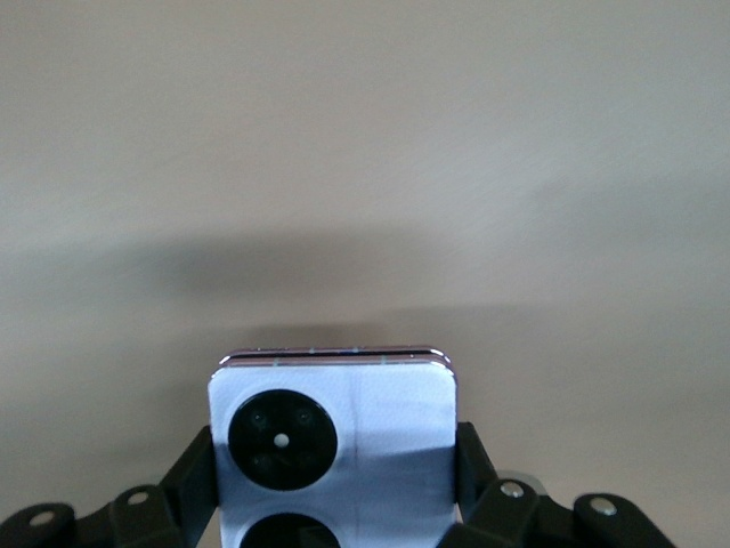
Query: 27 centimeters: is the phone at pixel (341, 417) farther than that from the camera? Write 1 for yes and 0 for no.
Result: 0
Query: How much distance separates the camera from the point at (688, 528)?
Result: Roughly 21.4 centimeters.
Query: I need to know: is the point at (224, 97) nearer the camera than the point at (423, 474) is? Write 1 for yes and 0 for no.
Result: 0
